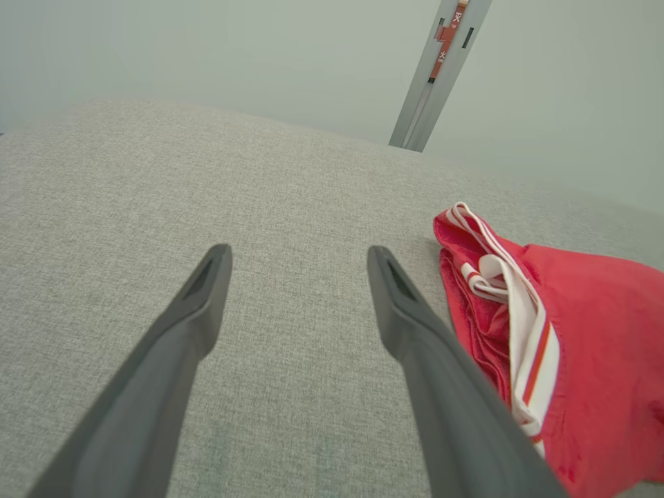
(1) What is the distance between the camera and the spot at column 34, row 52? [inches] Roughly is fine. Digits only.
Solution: 25
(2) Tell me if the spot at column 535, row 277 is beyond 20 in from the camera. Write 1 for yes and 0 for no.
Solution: 0
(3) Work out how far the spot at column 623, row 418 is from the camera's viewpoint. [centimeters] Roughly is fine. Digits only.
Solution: 18
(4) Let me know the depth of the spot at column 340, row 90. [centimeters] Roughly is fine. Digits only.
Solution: 70
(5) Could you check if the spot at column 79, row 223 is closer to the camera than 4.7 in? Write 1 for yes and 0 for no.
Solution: 0
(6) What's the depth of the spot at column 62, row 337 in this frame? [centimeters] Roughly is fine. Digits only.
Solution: 16
